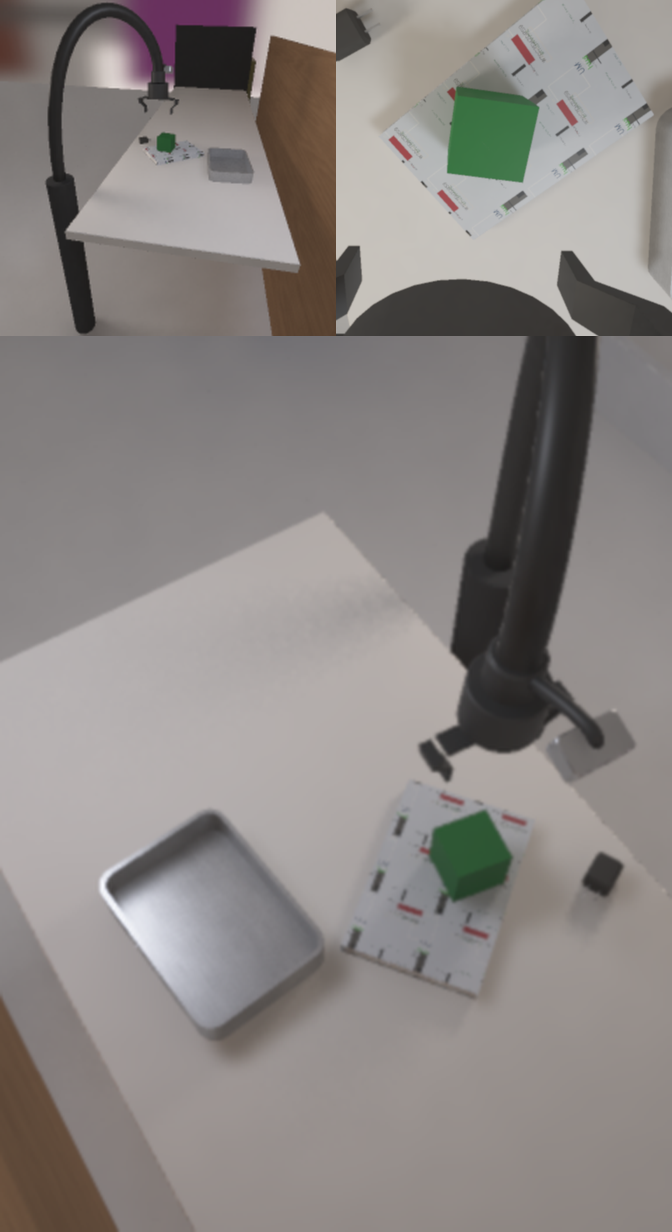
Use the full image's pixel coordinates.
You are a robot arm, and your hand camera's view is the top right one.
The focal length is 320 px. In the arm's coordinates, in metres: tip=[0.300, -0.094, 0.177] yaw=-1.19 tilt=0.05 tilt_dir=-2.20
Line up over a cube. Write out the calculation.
Cube: pixel (490, 134)
Where the gripper would land: (456, 157)
Offset right in the image ≈ 0.025 m
Offset up in the image ≈ 0.040 m
Image right, in the arm's axes = (cos(yaw), sin(yaw)) = (cos(-1.19), sin(-1.19)) = (0.372, -0.928)
Image up, in the arm's axes = (-sin(yaw), cos(yaw)) = (0.928, 0.372)
Move = offset right * image right + offset up * image up = 0.025 * (0.372, -0.928) + 0.040 * (0.928, 0.372) = (0.046, -0.008) m
Goal = tip + move = (0.300, -0.094) + (0.046, -0.008) = (0.346, -0.102) m
Length of the move = sqrt(0.046^2 + (-0.008)^2) = 0.047 m
Lined up before the move (within 0.02 m)? 0.047 >= 0.02, so no
